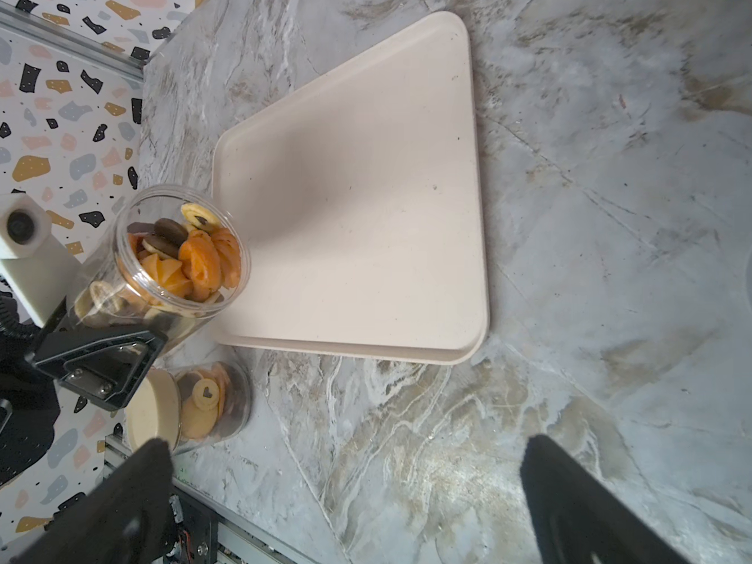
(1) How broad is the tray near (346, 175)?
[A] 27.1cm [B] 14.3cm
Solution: [A] 27.1cm
